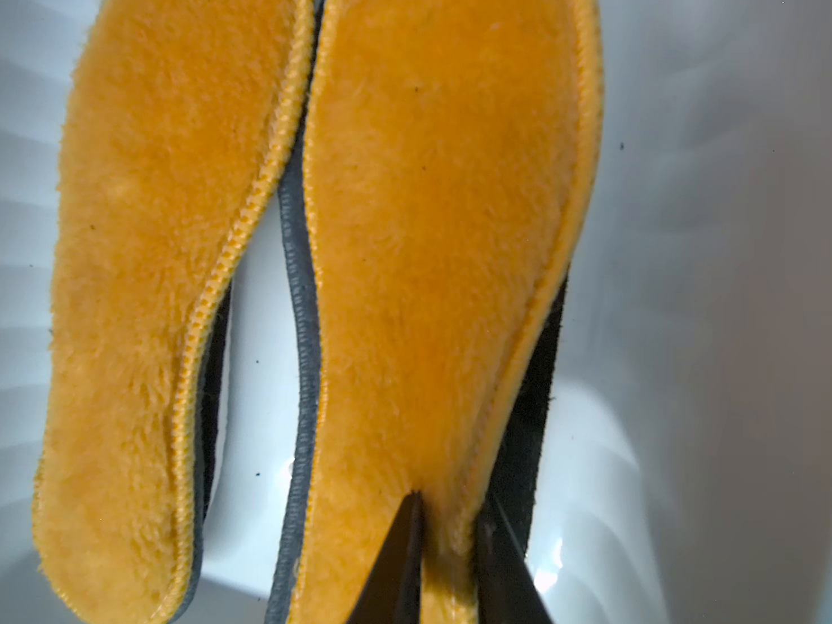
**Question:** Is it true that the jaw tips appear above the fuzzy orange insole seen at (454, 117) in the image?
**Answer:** No.

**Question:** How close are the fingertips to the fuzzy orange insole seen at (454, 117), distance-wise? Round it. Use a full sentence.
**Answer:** The fuzzy orange insole seen at (454, 117) sits 9 centimetres from the gripper's fingertips.

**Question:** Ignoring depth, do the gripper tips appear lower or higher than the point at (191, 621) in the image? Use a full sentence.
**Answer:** The gripper tips are higher in the image.

